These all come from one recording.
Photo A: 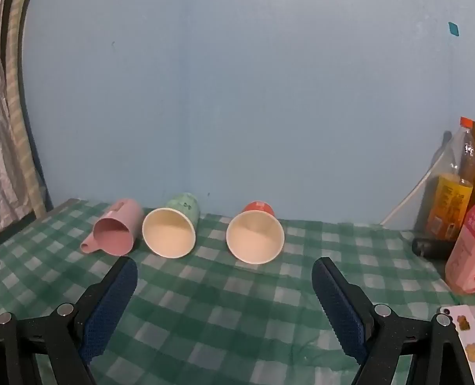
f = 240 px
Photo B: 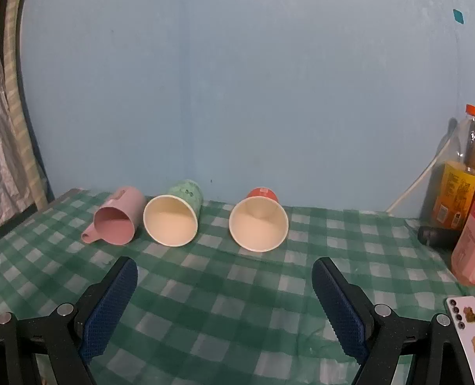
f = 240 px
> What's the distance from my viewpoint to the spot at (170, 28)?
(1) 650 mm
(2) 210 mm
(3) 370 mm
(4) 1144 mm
3
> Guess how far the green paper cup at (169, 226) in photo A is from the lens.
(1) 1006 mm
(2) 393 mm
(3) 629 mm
2
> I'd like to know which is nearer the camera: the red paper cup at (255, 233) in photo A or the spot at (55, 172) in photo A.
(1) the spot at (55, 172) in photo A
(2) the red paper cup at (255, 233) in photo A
2
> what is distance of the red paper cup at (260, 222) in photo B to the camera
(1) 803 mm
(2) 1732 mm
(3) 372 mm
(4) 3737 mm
3
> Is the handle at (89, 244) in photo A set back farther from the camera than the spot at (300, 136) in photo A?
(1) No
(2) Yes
1
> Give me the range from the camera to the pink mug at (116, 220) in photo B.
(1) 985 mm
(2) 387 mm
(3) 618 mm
2
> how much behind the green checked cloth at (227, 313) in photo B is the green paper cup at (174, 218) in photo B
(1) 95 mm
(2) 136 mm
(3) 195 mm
2
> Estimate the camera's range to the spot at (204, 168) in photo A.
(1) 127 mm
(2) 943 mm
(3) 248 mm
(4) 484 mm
4
